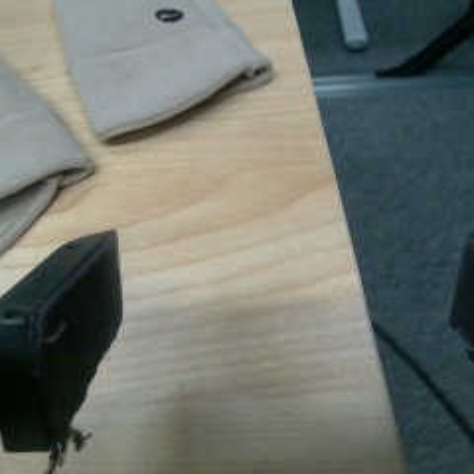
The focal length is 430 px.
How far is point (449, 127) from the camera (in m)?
1.071
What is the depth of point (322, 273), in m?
0.135
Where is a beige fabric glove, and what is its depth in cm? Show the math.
Location: (158, 54)
Opposite edges: (70, 72), (232, 22)
Apparent span = sqrt((232 - 70)^2 + (72 - 22)^2) = 170 px
Actual span: about 8.5 cm
Distance = focal length * actual span / apparent span = 430 * 8.5 / 170 = 21.5 cm
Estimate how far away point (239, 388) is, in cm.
11.3
